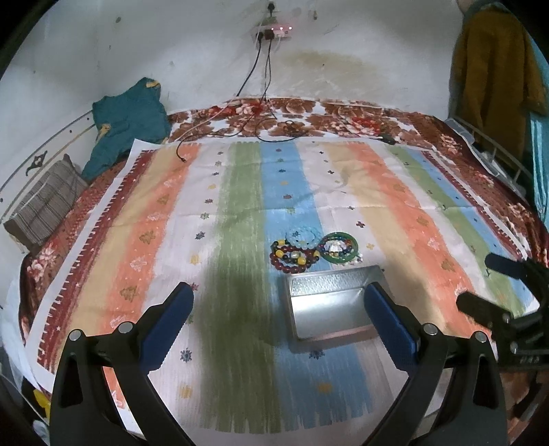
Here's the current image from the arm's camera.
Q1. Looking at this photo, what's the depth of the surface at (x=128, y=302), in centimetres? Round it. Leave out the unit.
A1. 29

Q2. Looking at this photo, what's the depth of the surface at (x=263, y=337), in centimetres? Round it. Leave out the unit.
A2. 27

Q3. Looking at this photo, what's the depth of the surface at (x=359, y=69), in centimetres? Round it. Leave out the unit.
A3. 81

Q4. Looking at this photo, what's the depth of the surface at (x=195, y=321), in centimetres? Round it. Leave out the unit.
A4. 28

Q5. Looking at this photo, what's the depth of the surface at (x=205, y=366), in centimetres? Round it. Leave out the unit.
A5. 23

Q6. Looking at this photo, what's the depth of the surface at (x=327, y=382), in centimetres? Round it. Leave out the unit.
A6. 22

